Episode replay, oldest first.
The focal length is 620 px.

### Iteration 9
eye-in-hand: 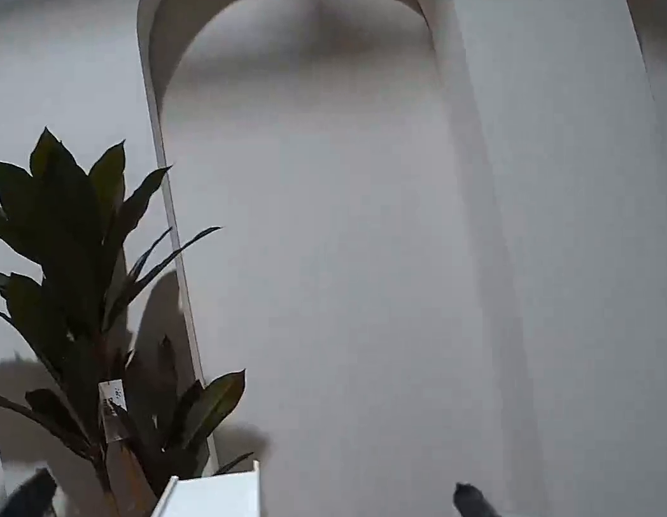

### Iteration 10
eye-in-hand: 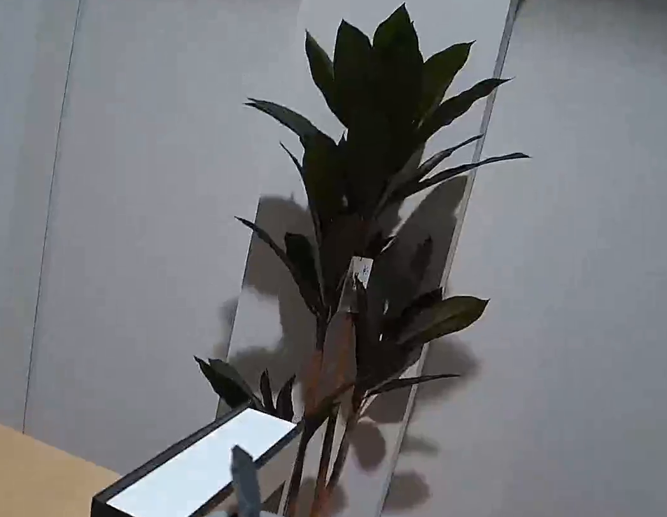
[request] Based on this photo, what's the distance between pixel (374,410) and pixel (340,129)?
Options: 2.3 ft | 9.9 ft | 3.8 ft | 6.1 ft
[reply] 2.3 ft
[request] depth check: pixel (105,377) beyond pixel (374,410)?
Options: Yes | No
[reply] Yes
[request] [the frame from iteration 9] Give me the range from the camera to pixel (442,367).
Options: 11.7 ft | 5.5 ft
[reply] 5.5 ft
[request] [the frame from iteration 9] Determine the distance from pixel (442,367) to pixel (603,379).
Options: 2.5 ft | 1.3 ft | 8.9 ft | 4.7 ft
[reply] 1.3 ft
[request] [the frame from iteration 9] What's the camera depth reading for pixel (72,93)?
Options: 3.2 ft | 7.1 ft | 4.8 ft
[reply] 4.8 ft
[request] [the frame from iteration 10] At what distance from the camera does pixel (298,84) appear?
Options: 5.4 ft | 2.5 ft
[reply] 5.4 ft
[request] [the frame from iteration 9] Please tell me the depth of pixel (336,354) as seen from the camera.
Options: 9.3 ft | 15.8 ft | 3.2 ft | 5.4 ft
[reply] 5.4 ft
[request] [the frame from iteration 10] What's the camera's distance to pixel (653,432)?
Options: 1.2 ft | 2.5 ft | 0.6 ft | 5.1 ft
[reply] 5.1 ft
